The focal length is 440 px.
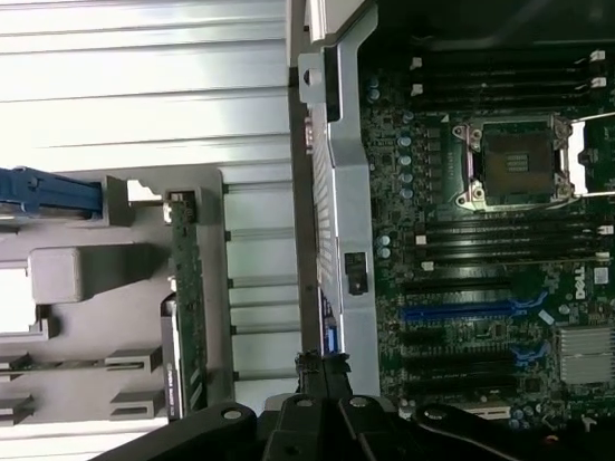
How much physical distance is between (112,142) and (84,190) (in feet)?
0.260

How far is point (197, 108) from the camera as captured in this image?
367 mm

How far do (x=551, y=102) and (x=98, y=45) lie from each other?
1.229 feet

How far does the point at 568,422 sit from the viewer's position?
35.8 centimetres

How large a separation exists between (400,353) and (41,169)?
1.100 feet

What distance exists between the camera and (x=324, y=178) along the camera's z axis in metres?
0.246

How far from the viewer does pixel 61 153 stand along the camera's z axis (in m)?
0.365

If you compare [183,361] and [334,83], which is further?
[183,361]

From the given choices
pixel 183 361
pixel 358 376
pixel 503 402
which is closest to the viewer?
pixel 358 376

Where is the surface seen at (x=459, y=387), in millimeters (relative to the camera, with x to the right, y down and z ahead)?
(123, 128, 355)

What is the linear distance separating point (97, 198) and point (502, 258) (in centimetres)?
31.9

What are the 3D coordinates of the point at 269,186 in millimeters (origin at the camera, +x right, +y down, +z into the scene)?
(-32, -36, 368)

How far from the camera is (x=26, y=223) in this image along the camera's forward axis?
355 mm

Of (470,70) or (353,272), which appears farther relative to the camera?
(470,70)

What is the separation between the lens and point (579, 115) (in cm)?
35.9

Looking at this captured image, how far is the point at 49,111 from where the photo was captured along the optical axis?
36.5cm

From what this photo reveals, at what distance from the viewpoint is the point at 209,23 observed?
36.7 cm
